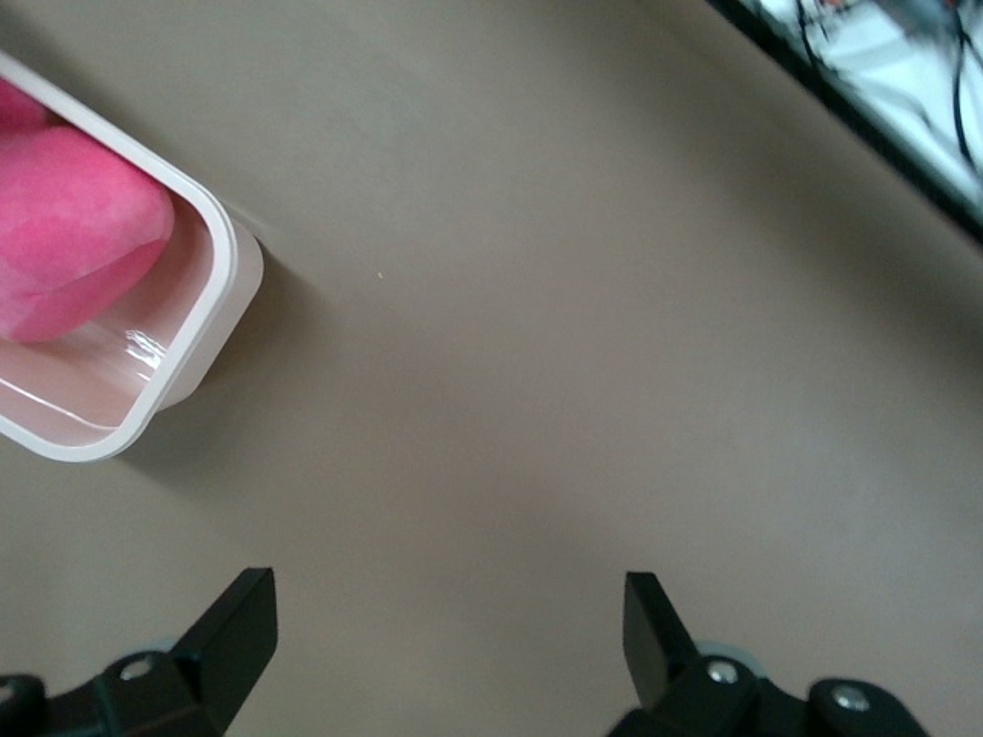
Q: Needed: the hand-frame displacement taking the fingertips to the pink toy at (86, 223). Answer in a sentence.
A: 297 millimetres left, 138 millimetres up and 305 millimetres forward to get there.
